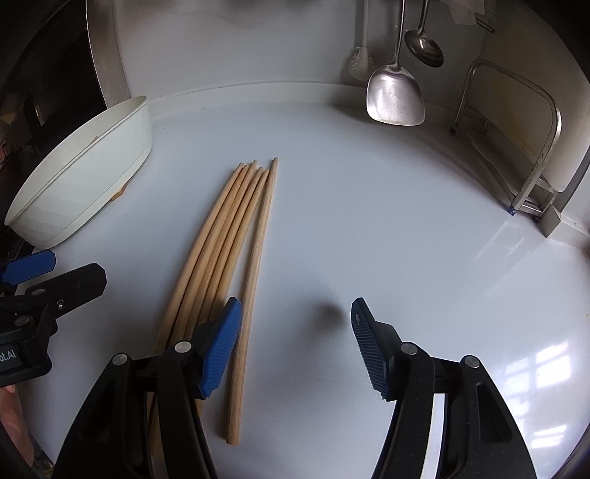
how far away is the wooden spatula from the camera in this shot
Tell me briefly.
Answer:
I can't see the wooden spatula here.
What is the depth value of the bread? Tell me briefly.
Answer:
I'd need a view that shows the bread, and this one doesn't.
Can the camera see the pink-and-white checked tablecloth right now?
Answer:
No.
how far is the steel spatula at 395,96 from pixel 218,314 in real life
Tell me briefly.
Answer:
Around 34.1 cm, point to point.
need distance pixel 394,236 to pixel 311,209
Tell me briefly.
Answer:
I'd say 6.9 cm.
